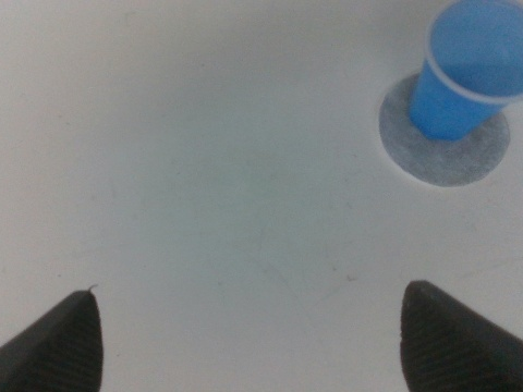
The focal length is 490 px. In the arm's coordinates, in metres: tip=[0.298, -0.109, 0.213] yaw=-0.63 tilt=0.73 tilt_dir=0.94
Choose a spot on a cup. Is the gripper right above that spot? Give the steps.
Cup: pixel (476, 66)
Spot straight below the gripper: (252, 351)
Offset right in the picture ≈ 0.144 m
Offset up in the picture ≈ 0.158 m
Picture right, in the arm's axes = (cos(yaw), sin(yaw)) = (cos(-0.63), sin(-0.63)) = (0.808, -0.589)
Picture up, in the arm's axes = (-sin(yaw), cos(yaw)) = (0.589, 0.808)
Move = offset right × picture right + offset up × picture up = 0.144 × (0.808, -0.589) + 0.158 × (0.589, 0.808) = (0.209, 0.043) m
New position = tip + move = (0.298, -0.109) + (0.209, 0.043) = (0.507, -0.066) m
Distance to move = √(0.209² + 0.043²) = 0.213 m
Lined up (within 0.02 m)? 0.213 ≥ 0.02, so no
